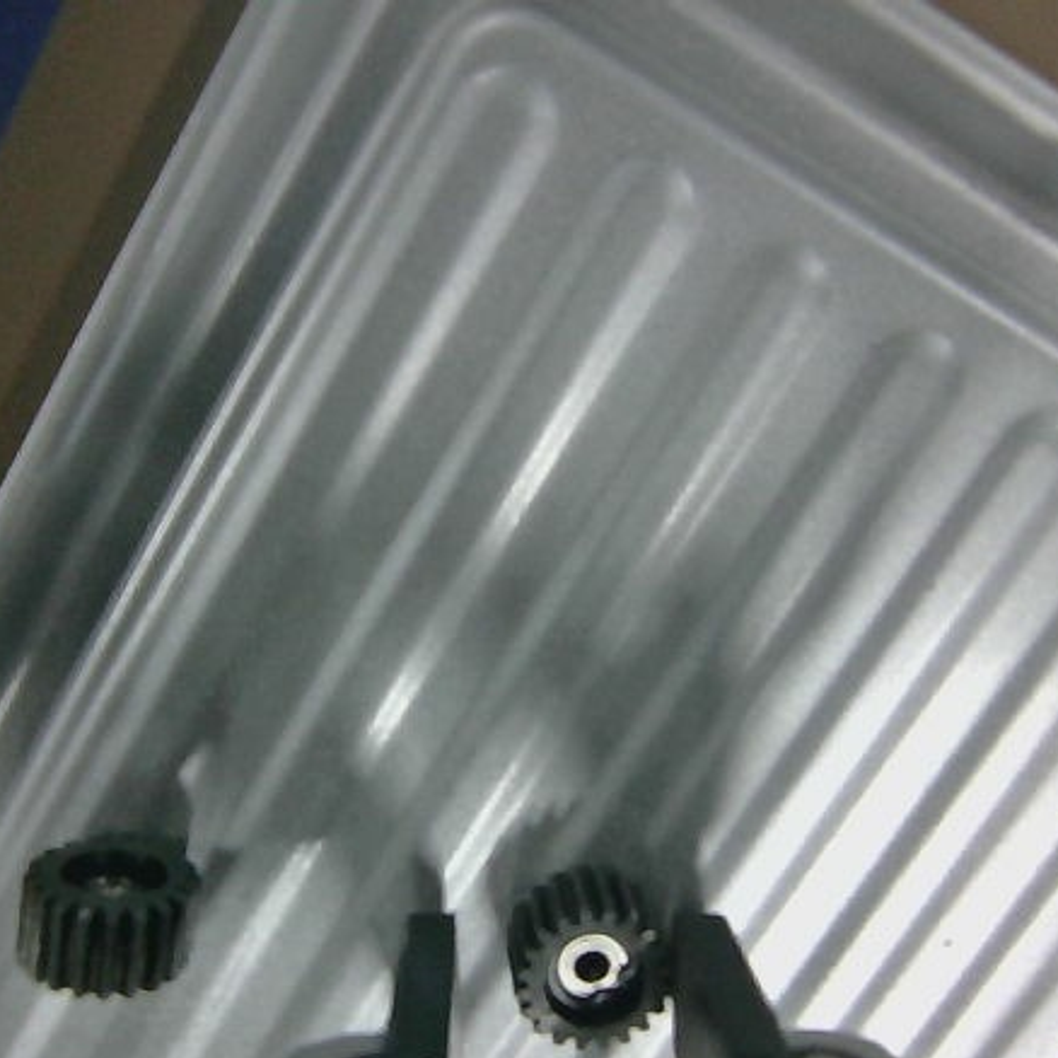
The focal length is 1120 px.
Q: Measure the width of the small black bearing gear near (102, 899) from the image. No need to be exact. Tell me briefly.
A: 2 cm
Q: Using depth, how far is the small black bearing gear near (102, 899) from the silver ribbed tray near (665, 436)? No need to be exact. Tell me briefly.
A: Estimated: 9 cm.
